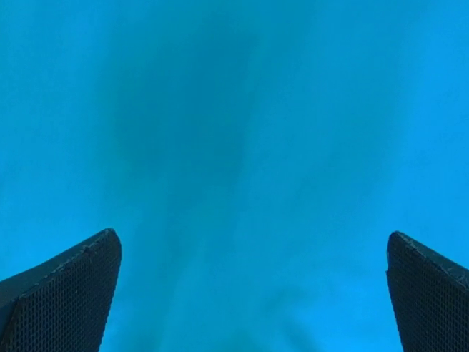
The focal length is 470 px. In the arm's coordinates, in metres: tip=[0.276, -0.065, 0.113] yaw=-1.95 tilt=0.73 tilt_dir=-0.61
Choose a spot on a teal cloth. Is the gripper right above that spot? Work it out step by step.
Teal cloth: at (259, 90)
Spot straight below the gripper: (214, 183)
Error right in the picture ≈ 0.024 m
Error up in the picture ≈ 0.050 m
Picture right, in the arm's axes = (cos(yaw), sin(yaw)) = (cos(-1.95), sin(-1.95)) = (-0.370, -0.929)
Picture up, in the arm's axes = (-sin(yaw), cos(yaw)) = (0.929, -0.370)
Move = error right × picture right + error up × picture up = 0.024 × (-0.370, -0.929) + 0.050 × (0.929, -0.370) = (0.038, -0.041) m
Target = tip + move = (0.276, -0.065) + (0.038, -0.041) = (0.314, -0.106) m
Length of the move = √(0.038² + (-0.041)²) = 0.056 m
Lined up (within 0.02 m)? 0.056 ≥ 0.02, so no
